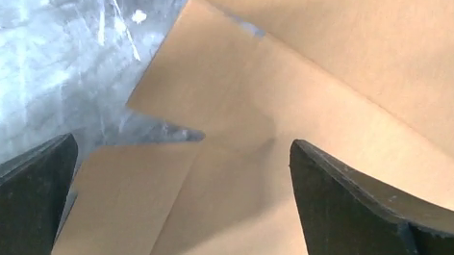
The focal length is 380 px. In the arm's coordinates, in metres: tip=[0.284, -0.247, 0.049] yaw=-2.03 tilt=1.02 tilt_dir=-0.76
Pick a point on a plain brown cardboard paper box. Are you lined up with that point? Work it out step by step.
Plain brown cardboard paper box: at (193, 243)
Where the gripper would land if lowered straight down: (149, 142)
Error right in the image ~ 0.018 m
Error up in the image ~ -0.047 m
Image right, in the arm's axes = (cos(yaw), sin(yaw)) = (cos(-2.03), sin(-2.03)) = (-0.443, -0.896)
Image up, in the arm's axes = (-sin(yaw), cos(yaw)) = (0.896, -0.443)
Move = error right * image right + error up * image up = 0.018 * (-0.443, -0.896) + (-0.047) * (0.896, -0.443) = (-0.050, 0.005) m
Target = tip + move = (0.284, -0.247) + (-0.050, 0.005) = (0.234, -0.242) m
Distance to move = sqrt((-0.050)**2 + 0.005**2) = 0.050 m
Lined up (within 0.02 m)? 0.050 >= 0.02, so no
